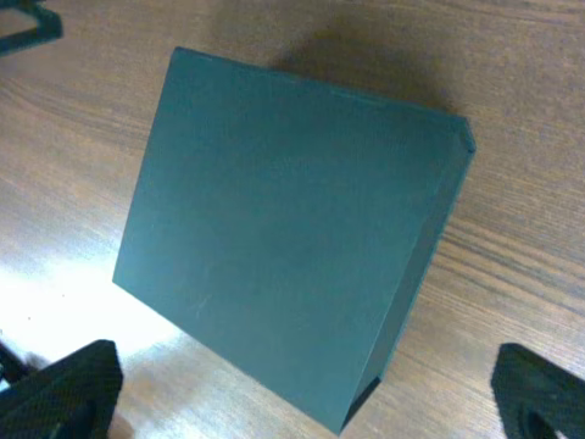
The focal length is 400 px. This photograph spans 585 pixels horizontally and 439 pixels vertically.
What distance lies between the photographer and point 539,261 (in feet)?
0.792

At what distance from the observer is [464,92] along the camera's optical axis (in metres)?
0.262

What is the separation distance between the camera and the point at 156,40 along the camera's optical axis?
40.3cm

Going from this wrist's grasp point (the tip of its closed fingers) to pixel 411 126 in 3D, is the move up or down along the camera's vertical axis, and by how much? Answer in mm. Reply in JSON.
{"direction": "up", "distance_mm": 82}

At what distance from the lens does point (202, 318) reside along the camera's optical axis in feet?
0.861

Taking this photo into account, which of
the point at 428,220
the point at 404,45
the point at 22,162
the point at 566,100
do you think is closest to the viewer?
the point at 428,220

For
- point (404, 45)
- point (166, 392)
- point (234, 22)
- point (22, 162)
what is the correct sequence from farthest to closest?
point (22, 162), point (166, 392), point (234, 22), point (404, 45)

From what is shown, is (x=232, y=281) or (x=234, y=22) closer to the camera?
(x=232, y=281)

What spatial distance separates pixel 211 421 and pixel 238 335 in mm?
171

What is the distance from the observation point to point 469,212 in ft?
0.855

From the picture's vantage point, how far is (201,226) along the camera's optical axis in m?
0.263

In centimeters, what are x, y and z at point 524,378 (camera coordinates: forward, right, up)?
(8.0, 4.8, -3.3)

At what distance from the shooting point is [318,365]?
22.3 centimetres

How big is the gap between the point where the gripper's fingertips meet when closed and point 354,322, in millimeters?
123

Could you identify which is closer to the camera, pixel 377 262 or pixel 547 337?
pixel 377 262

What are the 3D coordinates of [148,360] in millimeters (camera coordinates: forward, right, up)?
(408, -147, -144)

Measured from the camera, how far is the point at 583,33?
9.06 inches

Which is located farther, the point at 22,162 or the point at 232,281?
the point at 22,162

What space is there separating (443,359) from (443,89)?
0.186 metres

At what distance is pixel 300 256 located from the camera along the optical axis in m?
0.227

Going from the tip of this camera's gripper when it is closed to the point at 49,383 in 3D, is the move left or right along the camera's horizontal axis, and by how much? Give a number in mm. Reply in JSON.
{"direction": "left", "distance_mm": 47}

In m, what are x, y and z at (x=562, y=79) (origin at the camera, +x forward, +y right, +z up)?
(0.235, 0.166, 0.086)

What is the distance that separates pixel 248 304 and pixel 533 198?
0.191 meters

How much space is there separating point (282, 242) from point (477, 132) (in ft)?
0.492

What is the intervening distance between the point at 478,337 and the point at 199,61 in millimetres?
261

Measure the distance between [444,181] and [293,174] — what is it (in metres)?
0.083

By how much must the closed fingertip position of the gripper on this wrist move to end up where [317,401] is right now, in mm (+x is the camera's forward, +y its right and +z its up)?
(128, 11, -69)
